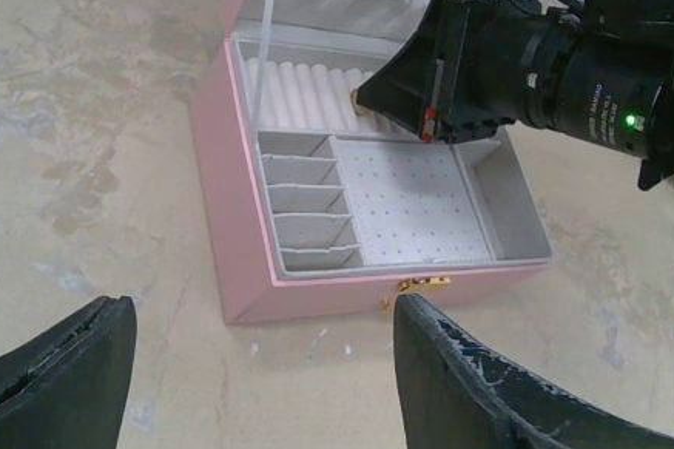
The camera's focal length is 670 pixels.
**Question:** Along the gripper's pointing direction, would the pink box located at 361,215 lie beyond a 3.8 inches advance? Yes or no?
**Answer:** Yes.

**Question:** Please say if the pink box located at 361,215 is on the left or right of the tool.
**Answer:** right

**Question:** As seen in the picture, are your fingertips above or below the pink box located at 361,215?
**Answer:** Below.

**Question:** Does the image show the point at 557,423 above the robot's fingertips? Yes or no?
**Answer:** No.

